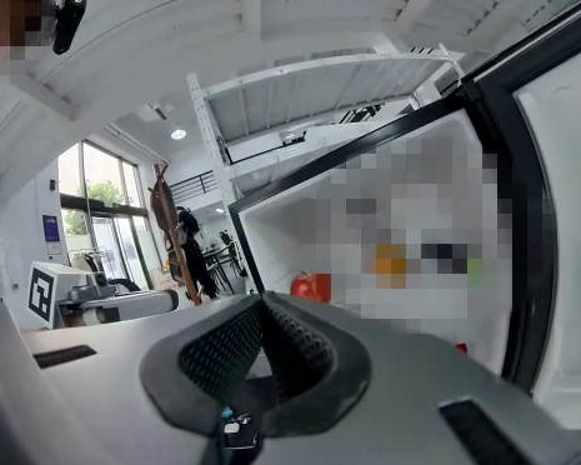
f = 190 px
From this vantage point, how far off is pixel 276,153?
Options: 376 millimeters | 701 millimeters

701 millimeters

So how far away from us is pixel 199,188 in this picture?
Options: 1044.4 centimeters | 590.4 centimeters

590.4 centimeters

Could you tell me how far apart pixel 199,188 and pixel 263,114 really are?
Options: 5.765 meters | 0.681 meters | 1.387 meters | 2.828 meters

5.765 meters

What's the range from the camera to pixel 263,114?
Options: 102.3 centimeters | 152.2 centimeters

102.3 centimeters

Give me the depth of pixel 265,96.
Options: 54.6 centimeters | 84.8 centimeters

84.8 centimeters

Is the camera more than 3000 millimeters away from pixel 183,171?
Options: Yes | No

Yes

